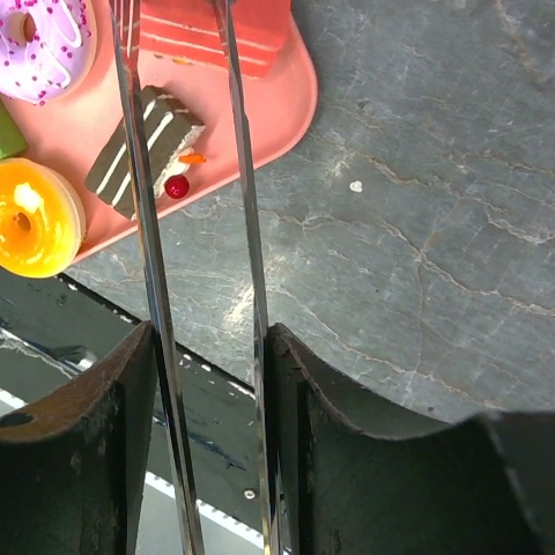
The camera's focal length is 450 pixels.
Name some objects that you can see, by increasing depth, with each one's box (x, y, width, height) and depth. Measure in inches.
red cake slice: [140, 0, 151, 77], 7.9 in
brown striped cake slice: [86, 87, 119, 132], 9.0 in

